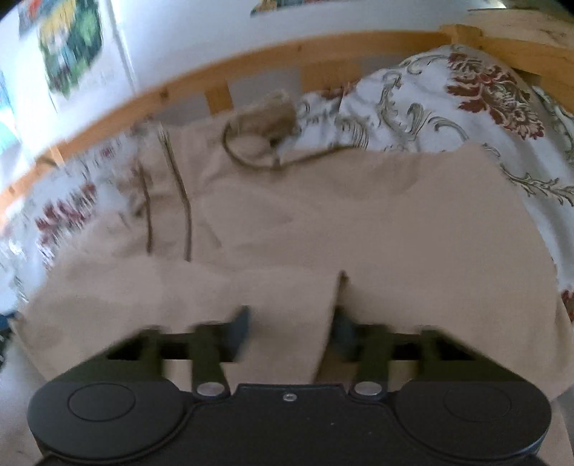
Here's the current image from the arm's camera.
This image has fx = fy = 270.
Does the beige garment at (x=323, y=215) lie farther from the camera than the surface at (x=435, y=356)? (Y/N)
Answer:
Y
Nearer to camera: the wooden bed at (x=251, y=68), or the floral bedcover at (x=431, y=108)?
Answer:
The floral bedcover
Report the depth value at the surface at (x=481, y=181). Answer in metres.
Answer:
0.182 m
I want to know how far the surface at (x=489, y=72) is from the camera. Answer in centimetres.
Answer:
24.3 cm
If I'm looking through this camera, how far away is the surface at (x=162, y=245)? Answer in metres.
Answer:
0.289 m
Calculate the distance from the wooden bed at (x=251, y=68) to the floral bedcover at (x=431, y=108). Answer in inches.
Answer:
13.4 in
